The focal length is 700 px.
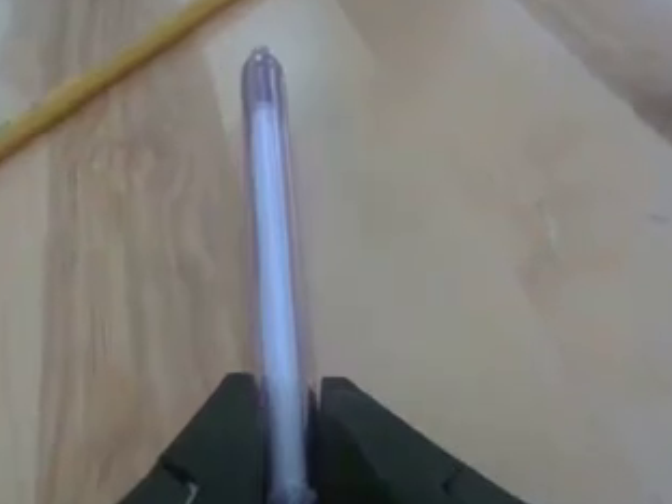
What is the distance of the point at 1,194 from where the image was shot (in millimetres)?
106

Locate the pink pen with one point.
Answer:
(266, 235)

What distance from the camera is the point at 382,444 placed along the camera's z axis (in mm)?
79

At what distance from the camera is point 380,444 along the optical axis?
0.259 ft

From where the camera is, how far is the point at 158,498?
0.064 metres
